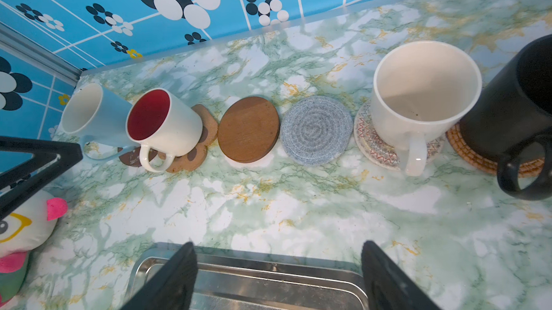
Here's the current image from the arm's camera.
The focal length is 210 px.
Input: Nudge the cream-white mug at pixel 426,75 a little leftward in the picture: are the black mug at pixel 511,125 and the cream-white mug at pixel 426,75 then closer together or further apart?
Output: further apart
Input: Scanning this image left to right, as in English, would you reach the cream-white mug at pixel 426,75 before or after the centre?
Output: after
